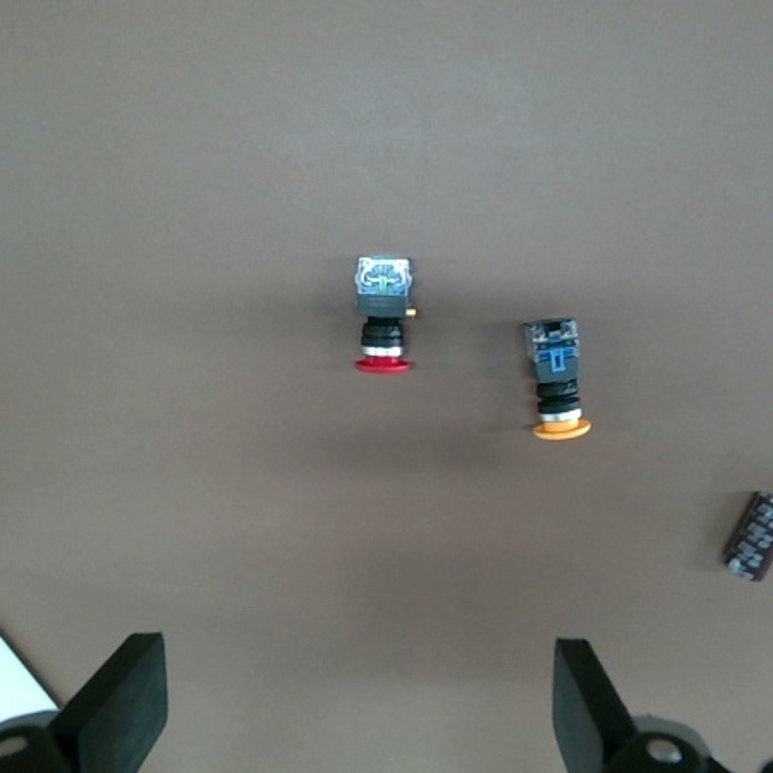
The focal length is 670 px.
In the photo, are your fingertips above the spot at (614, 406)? No.
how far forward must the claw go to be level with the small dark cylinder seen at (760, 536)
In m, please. 0.314 m or so.
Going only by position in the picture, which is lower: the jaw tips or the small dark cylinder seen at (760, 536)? The jaw tips are lower in the picture.
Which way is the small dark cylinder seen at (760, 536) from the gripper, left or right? Right, as far as I can tell.
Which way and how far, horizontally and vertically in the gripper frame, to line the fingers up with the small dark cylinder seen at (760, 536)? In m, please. Go 0.272 m right and 0.068 m down.
